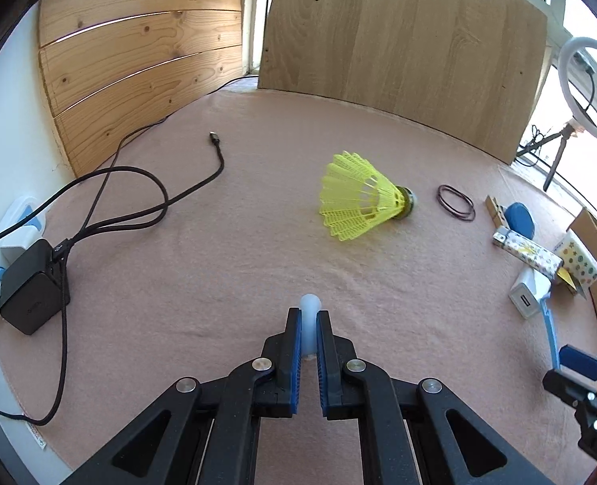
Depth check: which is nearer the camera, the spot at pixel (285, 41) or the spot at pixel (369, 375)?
The spot at pixel (369, 375).
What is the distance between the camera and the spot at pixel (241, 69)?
About 46.5 cm.
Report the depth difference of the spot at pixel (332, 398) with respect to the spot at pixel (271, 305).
About -7.4 cm.
